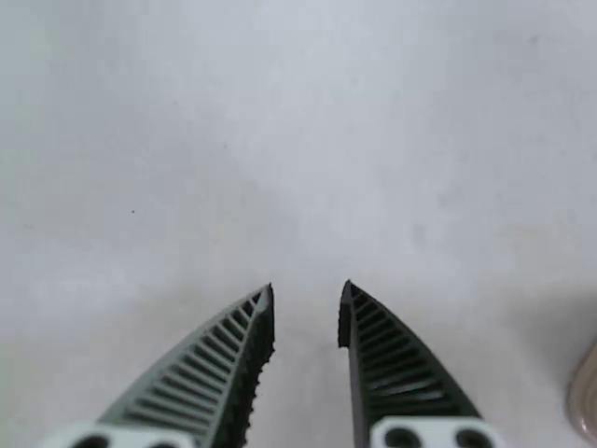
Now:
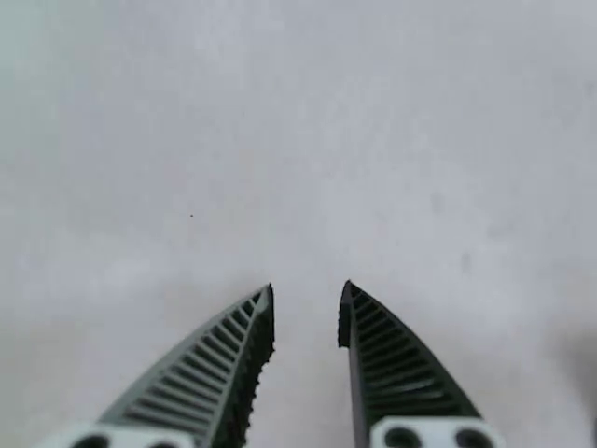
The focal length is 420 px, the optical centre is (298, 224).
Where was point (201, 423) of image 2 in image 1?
on the gripper
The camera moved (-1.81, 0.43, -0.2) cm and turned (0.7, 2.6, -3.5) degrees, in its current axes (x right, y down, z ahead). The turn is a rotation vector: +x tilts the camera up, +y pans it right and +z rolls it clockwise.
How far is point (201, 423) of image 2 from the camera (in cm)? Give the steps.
Same point in image 1: it moves with the camera, so can't triangulate
Depth ≈ 8.6 cm
